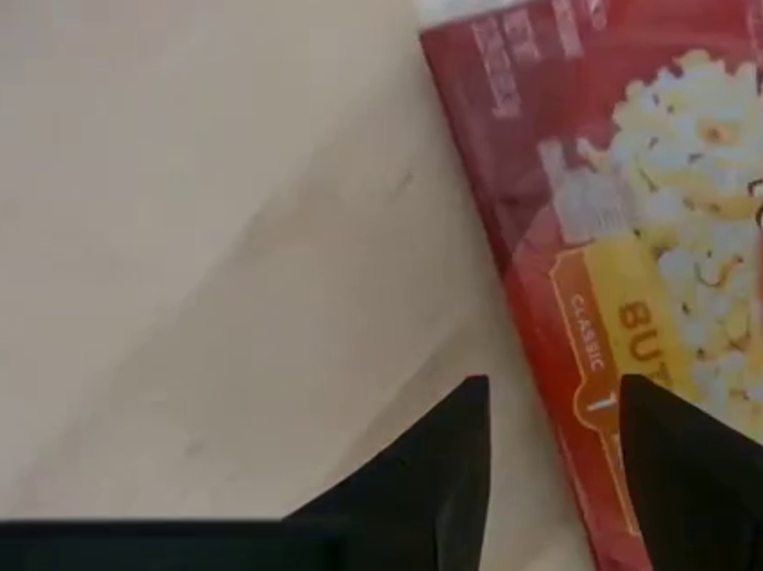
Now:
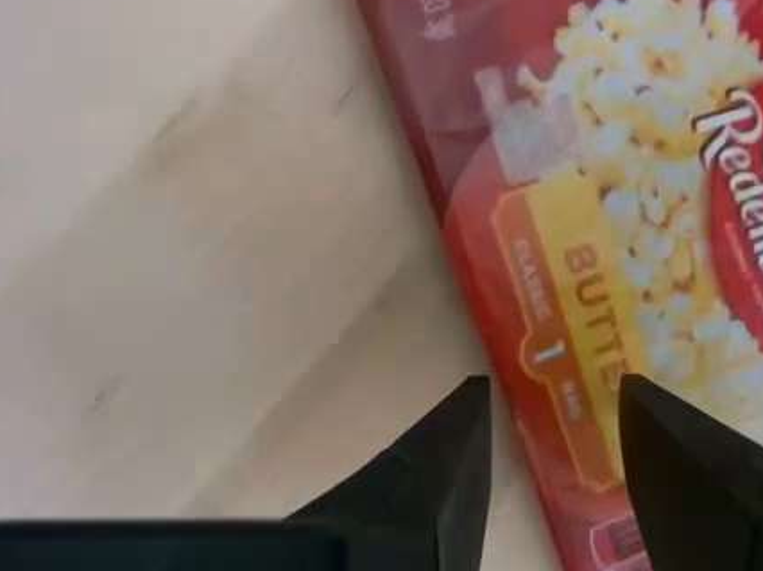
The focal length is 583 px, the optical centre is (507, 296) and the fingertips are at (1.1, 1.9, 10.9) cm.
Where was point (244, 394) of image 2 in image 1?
[317, 443]
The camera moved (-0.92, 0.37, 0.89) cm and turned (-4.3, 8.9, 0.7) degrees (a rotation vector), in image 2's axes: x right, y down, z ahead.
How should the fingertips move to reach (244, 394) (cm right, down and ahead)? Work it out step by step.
In image 1: (317, 443)
Lens distortion: small
With the camera's turn undone = (317, 443) rotated by (4.3, -8.9, -0.7) degrees = (216, 408)
Disparity in x = 216 - 244 = -28 px
Pixels from centre = 216 - 507 = -291 px
Depth = (focal length × move right - pixels from centre × move ahead) / disparity = (583 × (-0.92) - (-291) × 0.89) / (-28) = (-536.36 - (-258.99)) / (-28) = -277.37 / (-28) = 9.9 cm
Right of the camera = (x - centre x) × depth / focal length = (244 - 507) × 9.9 / 583 = -4.5 cm
Down from the camera = (y - centre y) × depth / focal length = (394 - 296) × 9.9 / 583 = 1.7 cm
Offset = (right, down, depth) - fingertips = (-4.5, 1.7, 9.9) - (1.1, 1.9, 10.9) = (-5.6, -0.2, -1.0) cm
Between the fingers? no
